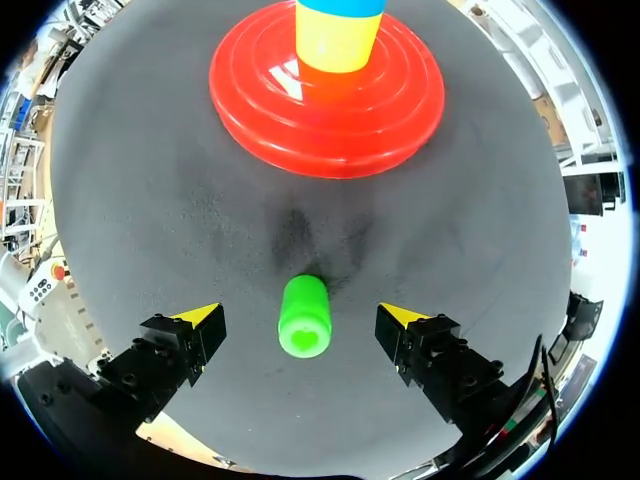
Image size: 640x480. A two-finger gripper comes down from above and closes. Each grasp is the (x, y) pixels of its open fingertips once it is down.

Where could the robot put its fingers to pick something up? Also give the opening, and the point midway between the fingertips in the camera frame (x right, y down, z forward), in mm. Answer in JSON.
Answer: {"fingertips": [[264, 303], [346, 308]], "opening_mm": 44, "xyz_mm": [-1, 39, 109]}

